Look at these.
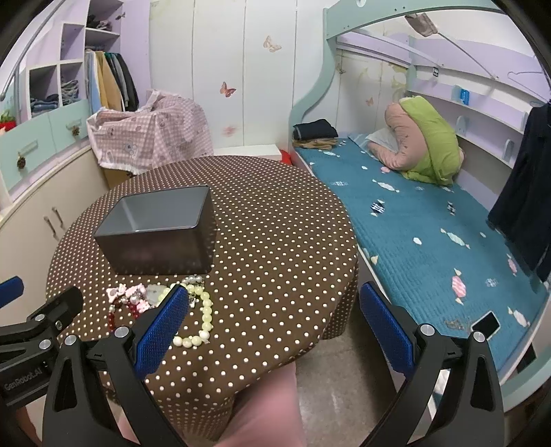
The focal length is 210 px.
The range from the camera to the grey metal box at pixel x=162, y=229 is 20 cm.
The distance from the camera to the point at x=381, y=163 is 136 cm.
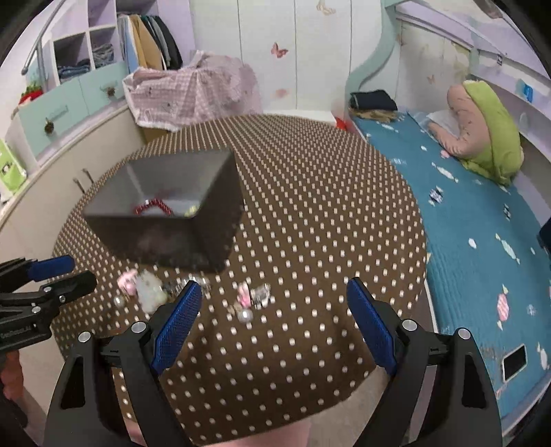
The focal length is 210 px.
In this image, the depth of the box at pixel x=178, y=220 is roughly 13 cm.
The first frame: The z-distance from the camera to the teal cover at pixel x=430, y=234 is 73 cm.
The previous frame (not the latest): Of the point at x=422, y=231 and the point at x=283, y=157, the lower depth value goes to the point at x=422, y=231.
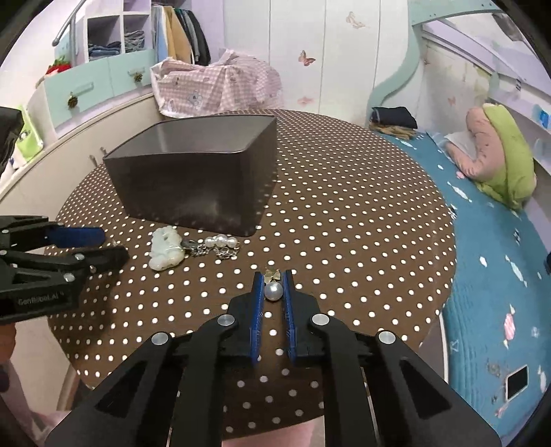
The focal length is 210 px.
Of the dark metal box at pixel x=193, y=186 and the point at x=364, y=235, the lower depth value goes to the dark metal box at pixel x=193, y=186.
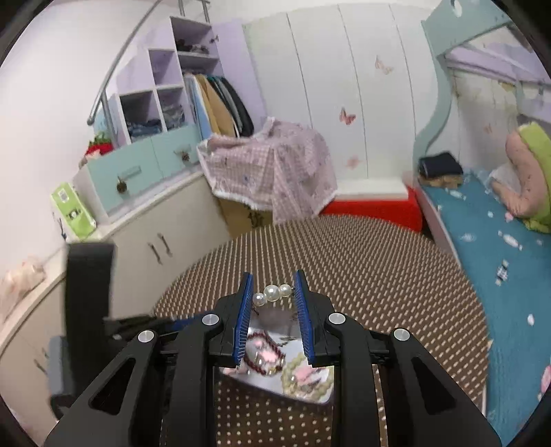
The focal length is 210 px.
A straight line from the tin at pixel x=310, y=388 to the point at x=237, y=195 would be 103 cm long.
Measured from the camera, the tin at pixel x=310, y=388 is 19 cm away.
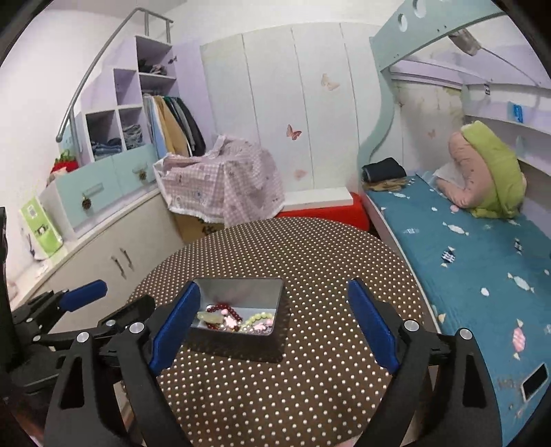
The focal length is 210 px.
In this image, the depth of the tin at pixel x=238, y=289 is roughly 31 cm.
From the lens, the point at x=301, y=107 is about 148 cm away.
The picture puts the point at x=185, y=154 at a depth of 136 cm.
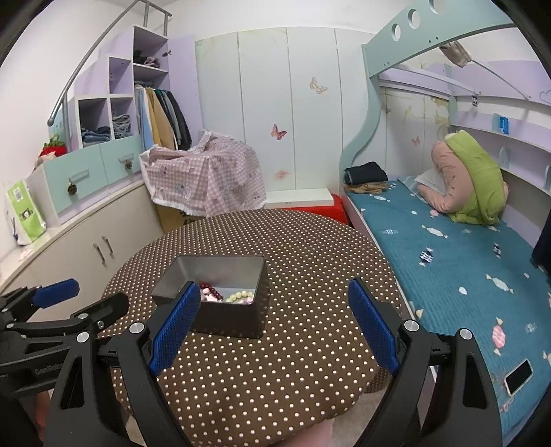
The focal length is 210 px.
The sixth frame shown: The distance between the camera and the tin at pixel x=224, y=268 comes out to 32 cm.
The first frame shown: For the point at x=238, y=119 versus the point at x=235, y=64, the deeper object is the point at x=238, y=119.
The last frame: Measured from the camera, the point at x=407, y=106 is 134 cm away.
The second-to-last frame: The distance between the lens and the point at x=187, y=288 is 10 cm.
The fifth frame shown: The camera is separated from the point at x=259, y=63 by 133 cm.
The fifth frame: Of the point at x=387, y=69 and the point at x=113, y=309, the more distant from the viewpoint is the point at x=387, y=69.
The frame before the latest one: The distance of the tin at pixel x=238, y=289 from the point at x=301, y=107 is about 161 cm.
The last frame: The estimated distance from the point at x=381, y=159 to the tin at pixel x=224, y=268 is 178 cm.
